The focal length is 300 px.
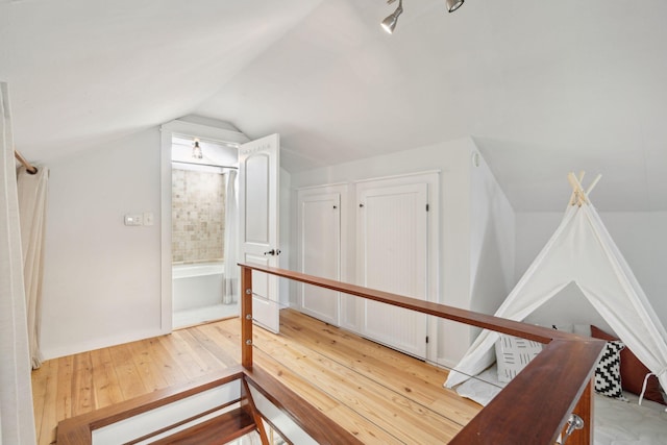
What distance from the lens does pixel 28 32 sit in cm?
72

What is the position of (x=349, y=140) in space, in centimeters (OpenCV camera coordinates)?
(17, -85, 305)

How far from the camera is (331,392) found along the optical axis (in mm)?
2158

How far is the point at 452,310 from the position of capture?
1.12 m

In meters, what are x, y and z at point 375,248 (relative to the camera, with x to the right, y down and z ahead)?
(0.44, 0.27, 3.07)

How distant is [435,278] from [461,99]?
1.47 m

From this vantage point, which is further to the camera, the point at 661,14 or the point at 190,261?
the point at 190,261

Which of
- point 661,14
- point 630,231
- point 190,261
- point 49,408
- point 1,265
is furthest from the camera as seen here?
point 190,261

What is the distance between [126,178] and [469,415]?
358 cm

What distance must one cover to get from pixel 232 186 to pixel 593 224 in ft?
14.7

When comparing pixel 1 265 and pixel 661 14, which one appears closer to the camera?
pixel 1 265

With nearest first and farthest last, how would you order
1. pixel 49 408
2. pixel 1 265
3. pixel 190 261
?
pixel 1 265
pixel 49 408
pixel 190 261

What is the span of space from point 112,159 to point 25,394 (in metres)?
2.68

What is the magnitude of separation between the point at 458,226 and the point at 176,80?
7.58ft

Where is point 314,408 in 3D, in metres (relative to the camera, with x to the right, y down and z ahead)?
(-0.11, 1.08, 1.72)

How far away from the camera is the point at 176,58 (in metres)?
1.45

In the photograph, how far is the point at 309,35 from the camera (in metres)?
1.99

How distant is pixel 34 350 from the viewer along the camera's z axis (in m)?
2.42

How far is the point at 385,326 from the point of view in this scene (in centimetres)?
299

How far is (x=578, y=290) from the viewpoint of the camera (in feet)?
8.95

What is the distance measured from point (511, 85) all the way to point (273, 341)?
2933 millimetres

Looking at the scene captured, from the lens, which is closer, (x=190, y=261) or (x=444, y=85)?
(x=444, y=85)

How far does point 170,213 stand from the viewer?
320cm
